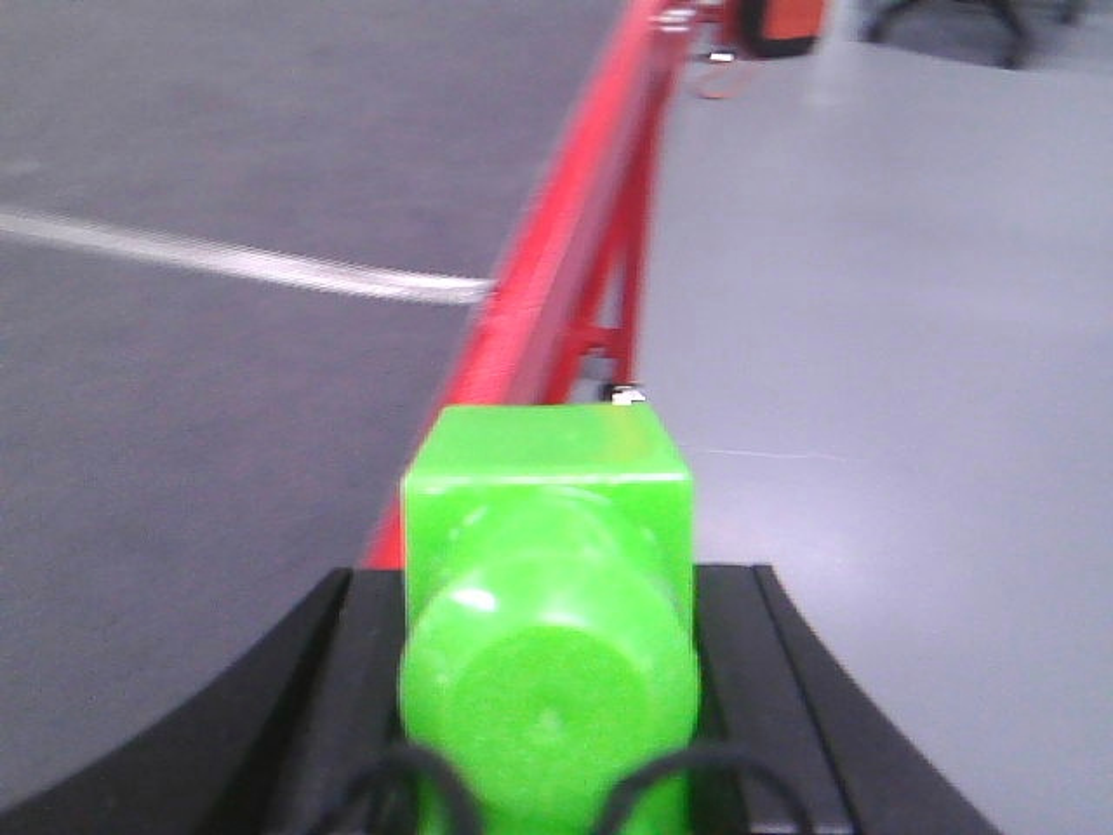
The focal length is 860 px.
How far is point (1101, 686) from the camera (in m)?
1.195
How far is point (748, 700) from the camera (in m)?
0.087
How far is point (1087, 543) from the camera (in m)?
1.350
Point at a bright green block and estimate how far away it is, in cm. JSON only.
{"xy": [550, 670], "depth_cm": 8.2}
